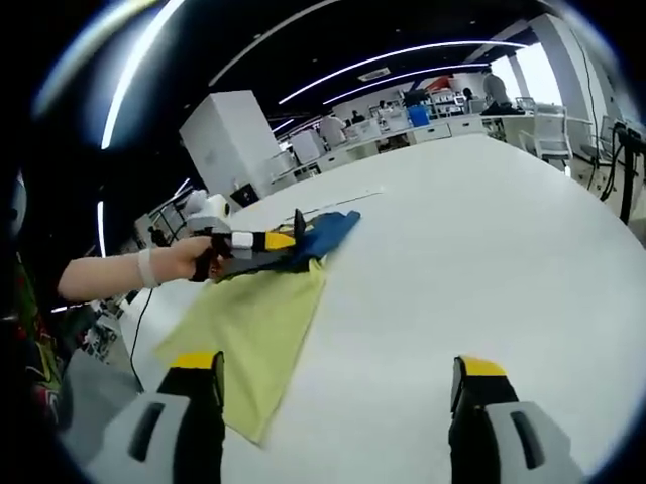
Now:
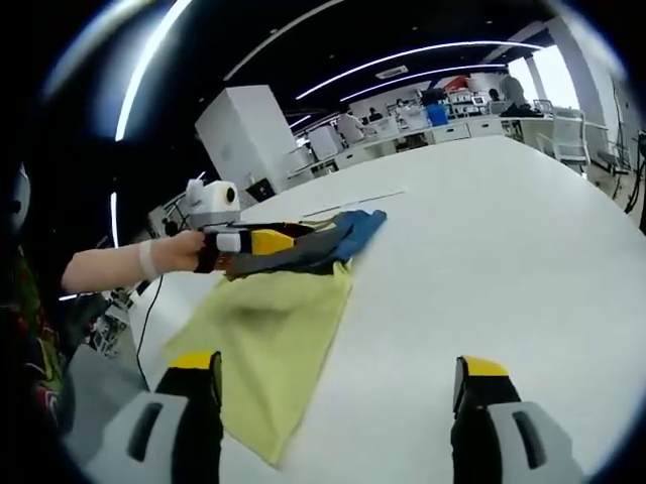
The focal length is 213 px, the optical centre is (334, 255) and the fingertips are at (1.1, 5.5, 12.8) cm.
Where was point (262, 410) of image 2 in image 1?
[248, 398]
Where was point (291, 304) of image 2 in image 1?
[270, 301]
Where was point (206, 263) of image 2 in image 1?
[202, 269]
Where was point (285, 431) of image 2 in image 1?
[267, 412]
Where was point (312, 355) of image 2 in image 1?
[289, 343]
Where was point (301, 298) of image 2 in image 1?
[279, 296]
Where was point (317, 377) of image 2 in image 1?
[294, 363]
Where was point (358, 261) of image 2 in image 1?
[332, 258]
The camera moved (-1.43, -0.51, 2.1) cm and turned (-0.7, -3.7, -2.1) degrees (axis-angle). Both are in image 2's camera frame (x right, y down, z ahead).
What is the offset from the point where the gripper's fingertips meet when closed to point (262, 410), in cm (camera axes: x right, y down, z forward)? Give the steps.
In image 1: (248, 398)
Lens distortion: too large to triangulate
Depth ≈ 13.4 cm
Right of the camera ≈ -5.9 cm
Down from the camera ≈ 12.9 cm
Offset = (right, down, depth) - fingertips = (-5.9, 12.9, 13.4) - (1.1, 5.5, 12.8) = (-7.0, 7.4, 0.6) cm
Would closing now pinch that exact spot? no
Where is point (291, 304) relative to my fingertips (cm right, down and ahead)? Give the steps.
In image 1: (270, 301)
Lens distortion: small
Corrected for the turn = (270, 301) rotated by (0.7, 3.7, 2.1) degrees = (283, 295)
Disparity in y = 295 - 304 = -9 px, too small to triangulate
Depth ≈ 25.4 cm
Right of the camera ≈ -5.4 cm
Down from the camera ≈ 6.1 cm
Offset = (right, down, depth) - fingertips = (-5.4, 6.1, 25.4) - (1.1, 5.5, 12.8) = (-6.5, 0.6, 12.6) cm
Would closing now pinch that exact spot? no
